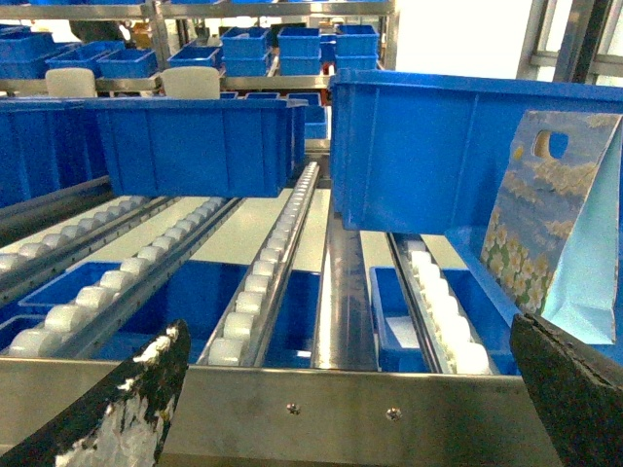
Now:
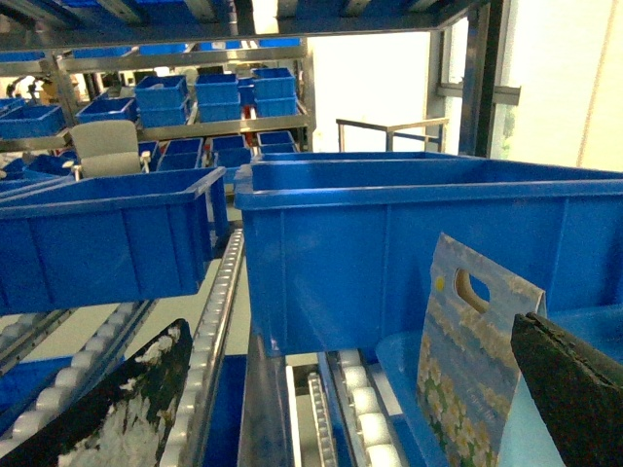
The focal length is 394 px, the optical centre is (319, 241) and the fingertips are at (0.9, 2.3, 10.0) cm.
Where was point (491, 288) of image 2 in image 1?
[570, 133]
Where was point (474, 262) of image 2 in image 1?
[557, 119]
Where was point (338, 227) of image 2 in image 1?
[425, 112]
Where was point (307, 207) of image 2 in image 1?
[400, 87]
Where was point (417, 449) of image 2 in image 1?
[480, 290]
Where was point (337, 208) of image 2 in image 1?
[426, 93]
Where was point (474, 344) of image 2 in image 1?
[546, 190]
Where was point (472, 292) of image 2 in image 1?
[550, 150]
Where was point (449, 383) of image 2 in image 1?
[514, 238]
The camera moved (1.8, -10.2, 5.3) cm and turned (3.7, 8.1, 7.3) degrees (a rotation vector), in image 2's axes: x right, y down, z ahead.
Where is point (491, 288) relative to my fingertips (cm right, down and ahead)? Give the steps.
Match in image 1: (570, 133)
Lens distortion: small
With the camera's turn undone = (570, 133) rotated by (-3.7, -8.1, -7.3) degrees = (482, 142)
Parallax in y = 142 - 288 = -146 px
Pixels from centre = 142 - 241 = -99 px
Depth = (focal length × move down - pixels from centre × move ahead) / parallax = (394 × (-10.2) - (-99) × 5.3) / (-146) = (-4018.8 - (-524.7)) / (-146) = -3494.1 / (-146) = 23.9 cm
Right of the camera = (x - centre x) × depth / focal length = (491 - 319) × 23.9 / 394 = 10.4 cm
Down from the camera = (y - centre y) × depth / focal length = (288 - 241) × 23.9 / 394 = 2.9 cm
Offset = (right, down, depth) - fingertips = (10.4, 2.9, 23.9) - (0.9, 2.3, 10.0) = (9.5, 0.6, 13.9) cm
Would the fingertips close on that exact spot? no
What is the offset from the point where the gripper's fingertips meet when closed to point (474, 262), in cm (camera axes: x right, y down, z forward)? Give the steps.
Match in image 1: (557, 119)
Lens distortion: small
With the camera's turn undone = (557, 119) rotated by (-3.7, -8.1, -7.3) degrees = (469, 130)
Parallax in y = 130 - 262 = -132 px
Pixels from centre = 130 - 241 = -111 px
Depth = (focal length × move down - pixels from centre × move ahead) / parallax = (394 × (-10.2) - (-111) × 5.3) / (-132) = (-4018.8 - (-588.3)) / (-132) = -3430.5 / (-132) = 26.0 cm
Right of the camera = (x - centre x) × depth / focal length = (474 - 319) × 26.0 / 394 = 10.2 cm
Down from the camera = (y - centre y) × depth / focal length = (262 - 241) × 26.0 / 394 = 1.4 cm
Offset = (right, down, depth) - fingertips = (10.2, 1.4, 26.0) - (0.9, 2.3, 10.0) = (9.3, -0.9, 16.0) cm
Would the fingertips close on that exact spot? no
